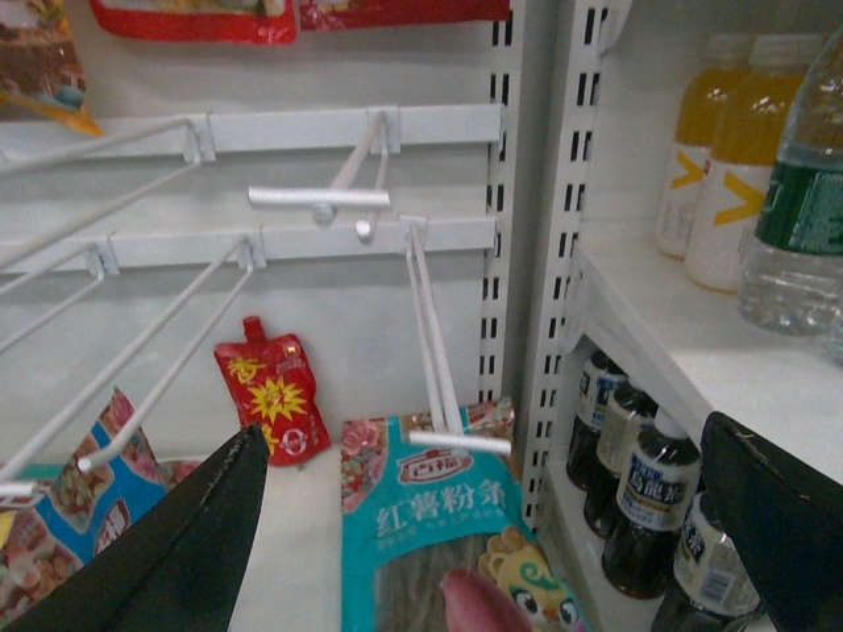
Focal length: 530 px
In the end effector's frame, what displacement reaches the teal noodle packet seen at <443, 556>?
Right 0.001 meters / down 0.324 meters / forward 0.214 meters.
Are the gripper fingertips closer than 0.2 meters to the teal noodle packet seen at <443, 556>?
No.
